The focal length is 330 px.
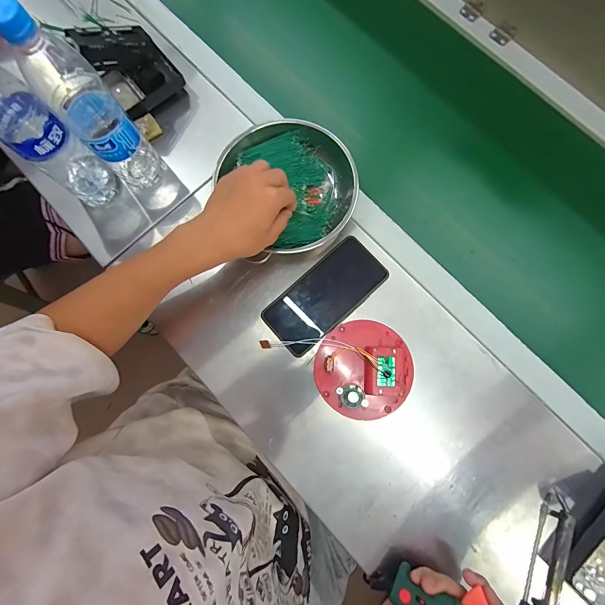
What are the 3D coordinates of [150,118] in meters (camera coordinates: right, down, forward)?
(-0.225, -0.271, 0.491)

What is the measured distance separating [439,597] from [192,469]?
0.953 ft

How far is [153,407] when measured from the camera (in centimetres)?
49.6

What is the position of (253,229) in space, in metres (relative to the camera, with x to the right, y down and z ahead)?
(-0.053, -0.079, 0.363)

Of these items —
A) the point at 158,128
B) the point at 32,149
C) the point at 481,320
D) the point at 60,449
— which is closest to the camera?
the point at 60,449

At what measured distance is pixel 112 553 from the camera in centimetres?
20.4

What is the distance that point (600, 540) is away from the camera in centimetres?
36.7

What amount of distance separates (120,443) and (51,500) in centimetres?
21.4

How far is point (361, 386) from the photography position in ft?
1.365

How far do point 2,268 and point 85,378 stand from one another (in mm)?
698

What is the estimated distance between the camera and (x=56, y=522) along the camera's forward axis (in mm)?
189

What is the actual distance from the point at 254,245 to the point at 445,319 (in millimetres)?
266

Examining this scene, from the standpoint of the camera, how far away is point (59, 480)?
20.8 cm

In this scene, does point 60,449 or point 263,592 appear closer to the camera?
point 60,449

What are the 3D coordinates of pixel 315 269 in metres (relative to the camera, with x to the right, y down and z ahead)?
(0.018, -0.044, 0.442)

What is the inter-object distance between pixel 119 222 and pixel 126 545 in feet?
1.739

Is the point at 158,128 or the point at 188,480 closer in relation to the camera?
the point at 188,480

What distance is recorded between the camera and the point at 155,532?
236mm

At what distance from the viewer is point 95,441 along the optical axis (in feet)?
1.204

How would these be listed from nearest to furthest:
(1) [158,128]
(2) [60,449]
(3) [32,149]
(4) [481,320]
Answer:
(2) [60,449], (3) [32,149], (4) [481,320], (1) [158,128]

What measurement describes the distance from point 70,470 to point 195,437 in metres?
0.237

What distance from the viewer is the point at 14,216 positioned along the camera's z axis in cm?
69.3
